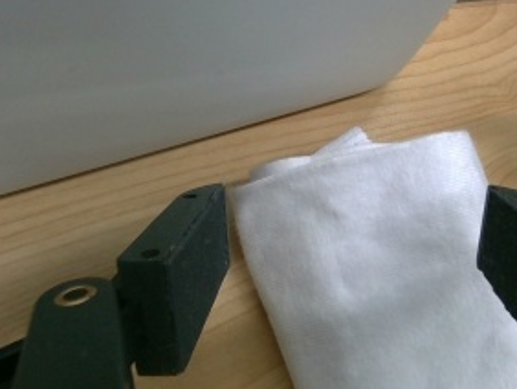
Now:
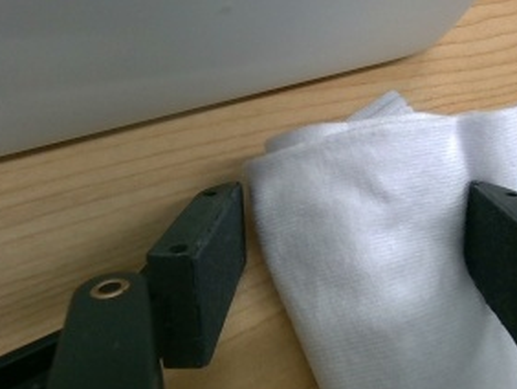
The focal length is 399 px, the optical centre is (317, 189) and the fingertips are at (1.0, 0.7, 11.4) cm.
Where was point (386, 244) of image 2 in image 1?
[336, 253]
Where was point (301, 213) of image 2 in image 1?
[273, 230]
